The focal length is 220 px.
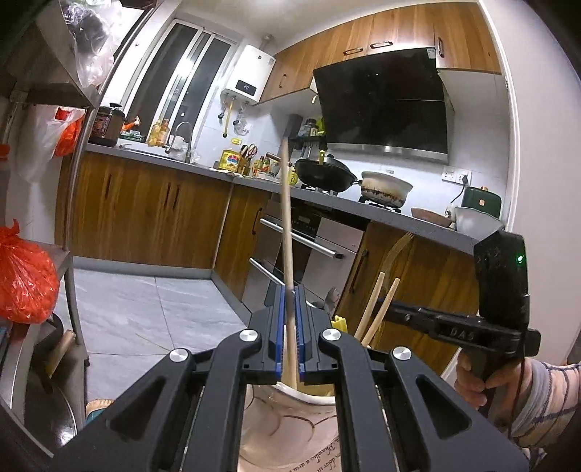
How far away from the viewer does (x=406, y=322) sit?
0.171 metres

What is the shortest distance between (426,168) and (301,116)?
1.224 meters

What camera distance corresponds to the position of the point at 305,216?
3.007 feet

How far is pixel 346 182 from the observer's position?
1.179 m

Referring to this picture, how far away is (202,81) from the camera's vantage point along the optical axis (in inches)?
64.06

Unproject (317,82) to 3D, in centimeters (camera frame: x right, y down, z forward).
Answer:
(20.3, -107.5, 126.5)

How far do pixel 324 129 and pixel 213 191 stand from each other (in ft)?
2.971

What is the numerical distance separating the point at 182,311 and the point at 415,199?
1.443 meters

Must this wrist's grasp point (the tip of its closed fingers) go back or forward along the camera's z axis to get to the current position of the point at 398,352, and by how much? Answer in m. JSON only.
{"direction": "back", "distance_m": 0.063}

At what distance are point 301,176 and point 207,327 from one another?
971 millimetres

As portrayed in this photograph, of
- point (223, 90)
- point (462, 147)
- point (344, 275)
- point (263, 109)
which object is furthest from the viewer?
point (263, 109)

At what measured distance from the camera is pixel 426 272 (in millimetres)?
524

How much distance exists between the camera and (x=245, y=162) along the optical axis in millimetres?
1807

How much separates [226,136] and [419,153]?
5.209 ft

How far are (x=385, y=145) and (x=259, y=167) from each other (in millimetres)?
1028

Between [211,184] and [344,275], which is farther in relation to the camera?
[211,184]

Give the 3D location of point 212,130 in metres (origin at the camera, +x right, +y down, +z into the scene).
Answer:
(-0.668, -0.961, 1.753)

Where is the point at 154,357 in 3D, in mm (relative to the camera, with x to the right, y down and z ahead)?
(-556, 499, 716)

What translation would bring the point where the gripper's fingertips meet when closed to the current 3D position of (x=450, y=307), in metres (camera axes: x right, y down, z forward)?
(0.429, 0.148, 0.323)

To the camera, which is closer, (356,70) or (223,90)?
(356,70)

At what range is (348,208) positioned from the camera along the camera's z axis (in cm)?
72.4

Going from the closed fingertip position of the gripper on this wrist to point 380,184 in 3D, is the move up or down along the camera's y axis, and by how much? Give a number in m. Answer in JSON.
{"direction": "up", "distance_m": 0.262}

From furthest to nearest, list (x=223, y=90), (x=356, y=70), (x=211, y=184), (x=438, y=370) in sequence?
(x=223, y=90) → (x=211, y=184) → (x=356, y=70) → (x=438, y=370)

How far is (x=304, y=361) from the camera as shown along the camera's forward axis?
0.237 feet

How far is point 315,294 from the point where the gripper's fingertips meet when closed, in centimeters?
72.6

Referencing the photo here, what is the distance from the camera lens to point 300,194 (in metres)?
0.912

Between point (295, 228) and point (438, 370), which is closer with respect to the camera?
point (438, 370)
